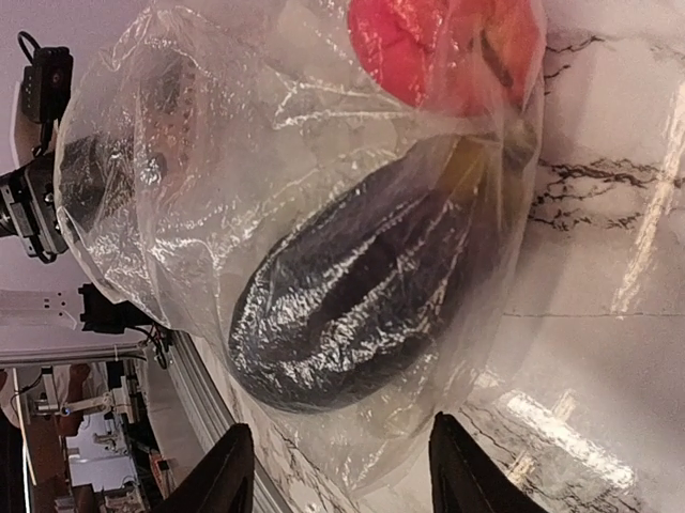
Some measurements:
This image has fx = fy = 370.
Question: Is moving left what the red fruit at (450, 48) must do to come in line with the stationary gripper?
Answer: yes

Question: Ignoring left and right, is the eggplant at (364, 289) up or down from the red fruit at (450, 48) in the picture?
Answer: down

